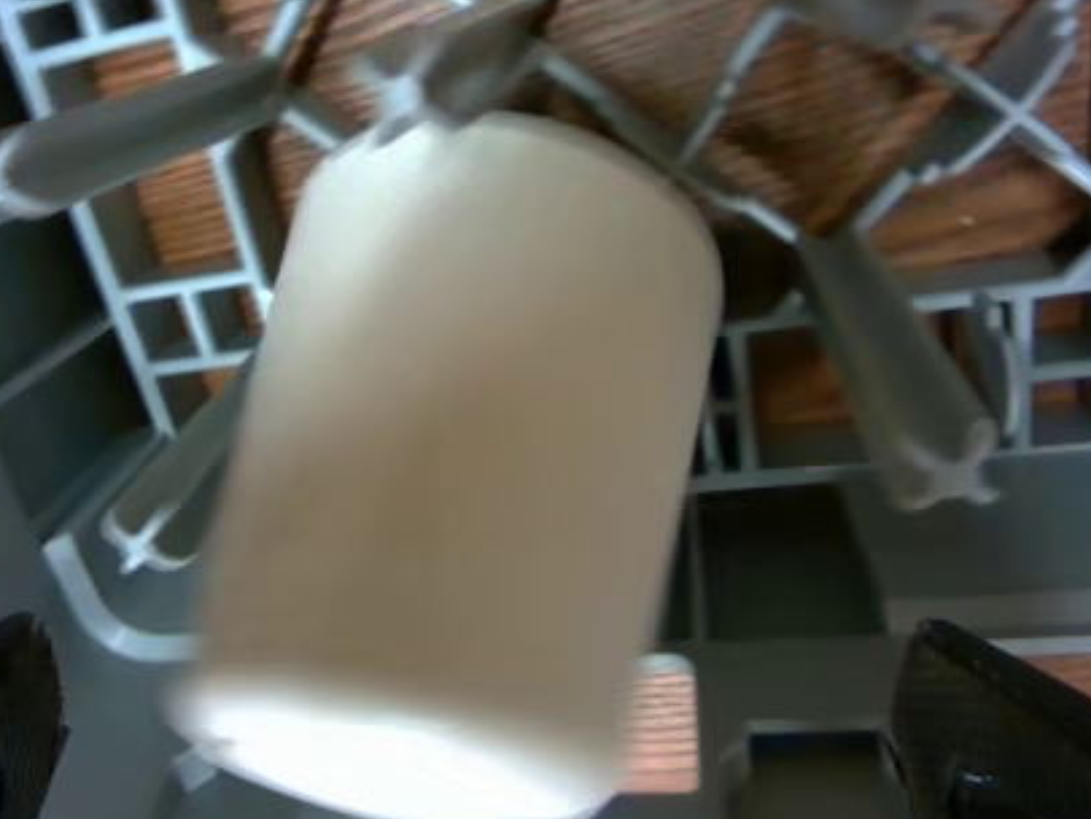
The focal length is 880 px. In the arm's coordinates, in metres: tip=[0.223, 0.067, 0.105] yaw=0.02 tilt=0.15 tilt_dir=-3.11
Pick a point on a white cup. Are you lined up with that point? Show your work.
White cup: at (459, 427)
Going straight down, the gripper lands at: (478, 637)
Error right in the image ≈ -0.006 m
Error up in the image ≈ 0.016 m
Image right, in the arm's axes = (cos(yaw), sin(yaw)) = (cos(0.02), sin(0.02)) = (1.000, 0.020)
Image up, in the arm's axes = (-sin(yaw), cos(yaw)) = (-0.020, 1.000)
Move = error right · image right + error up · image up = -0.006 · (1.000, 0.020) + 0.016 · (-0.020, 1.000) = (-0.006, 0.016) m
Target = tip + move = (0.223, 0.067) + (-0.006, 0.016) = (0.217, 0.083) m
Length of the move = √((-0.006)² + 0.016²) = 0.017 m
Lined up (within 0.02 m)? 0.017 < 0.02, so yes
